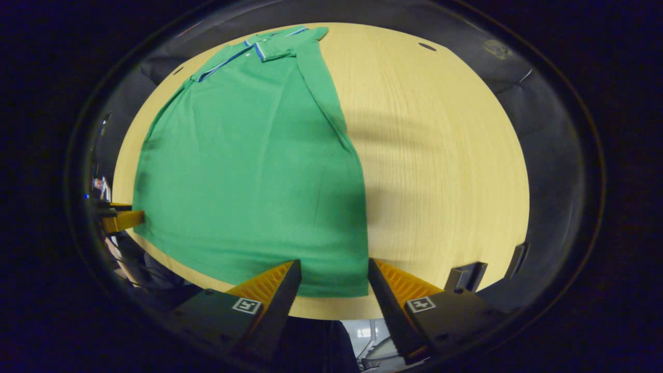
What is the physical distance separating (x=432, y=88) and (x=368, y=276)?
29.0cm

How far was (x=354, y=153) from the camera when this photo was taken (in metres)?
0.15

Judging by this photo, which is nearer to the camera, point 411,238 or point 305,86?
point 411,238

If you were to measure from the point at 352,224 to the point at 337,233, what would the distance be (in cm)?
1.6

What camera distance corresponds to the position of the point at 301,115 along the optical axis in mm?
152

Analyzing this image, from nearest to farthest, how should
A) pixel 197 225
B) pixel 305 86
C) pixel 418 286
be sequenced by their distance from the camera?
pixel 418 286 → pixel 197 225 → pixel 305 86

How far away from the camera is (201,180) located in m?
0.14

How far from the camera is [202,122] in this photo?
0.488 feet

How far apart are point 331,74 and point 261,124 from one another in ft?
0.39

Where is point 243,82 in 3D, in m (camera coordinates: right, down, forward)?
(-0.127, -0.177, 0.160)

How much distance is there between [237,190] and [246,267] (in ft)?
0.29

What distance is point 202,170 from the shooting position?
0.459 feet

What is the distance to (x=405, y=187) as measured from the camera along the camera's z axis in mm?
144

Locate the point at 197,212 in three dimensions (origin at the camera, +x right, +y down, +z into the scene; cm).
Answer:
(-14.4, 2.5, 13.3)

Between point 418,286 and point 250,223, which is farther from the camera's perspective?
point 250,223

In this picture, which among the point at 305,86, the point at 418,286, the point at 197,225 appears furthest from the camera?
the point at 305,86

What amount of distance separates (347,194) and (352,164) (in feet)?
0.10

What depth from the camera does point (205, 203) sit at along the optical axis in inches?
5.32

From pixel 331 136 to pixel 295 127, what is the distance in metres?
0.04

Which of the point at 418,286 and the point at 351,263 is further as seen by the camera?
the point at 351,263

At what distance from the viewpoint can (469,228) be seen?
0.14m

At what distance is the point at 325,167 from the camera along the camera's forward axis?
0.473 ft

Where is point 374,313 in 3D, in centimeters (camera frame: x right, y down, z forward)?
(4.8, 15.4, 13.3)
